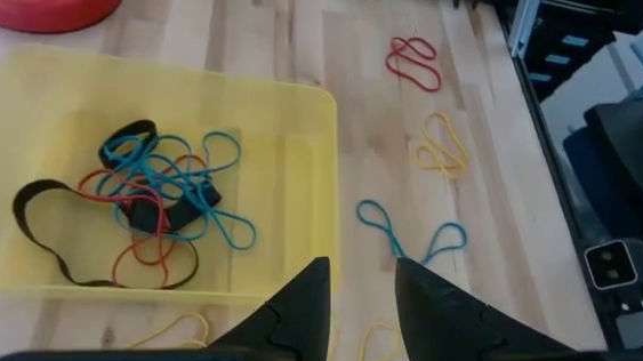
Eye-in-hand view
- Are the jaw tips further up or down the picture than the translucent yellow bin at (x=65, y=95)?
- Down
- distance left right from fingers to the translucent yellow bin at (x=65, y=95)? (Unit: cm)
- 24.2 cm to the left
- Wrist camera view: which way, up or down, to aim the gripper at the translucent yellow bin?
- Up
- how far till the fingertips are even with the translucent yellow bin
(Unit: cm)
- 23.6 cm
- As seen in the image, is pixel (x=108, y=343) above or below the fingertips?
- Below
